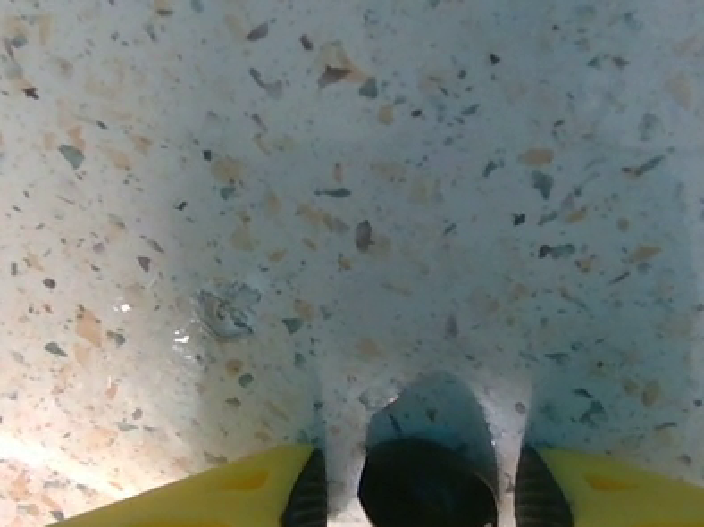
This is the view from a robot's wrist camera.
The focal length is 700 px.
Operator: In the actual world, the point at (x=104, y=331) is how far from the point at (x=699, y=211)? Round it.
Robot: 7 cm.
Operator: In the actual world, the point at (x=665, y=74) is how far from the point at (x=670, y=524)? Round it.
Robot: 5 cm.
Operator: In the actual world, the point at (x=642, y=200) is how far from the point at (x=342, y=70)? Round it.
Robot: 4 cm.
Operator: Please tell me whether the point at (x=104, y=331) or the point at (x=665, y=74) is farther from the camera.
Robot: The point at (x=104, y=331).
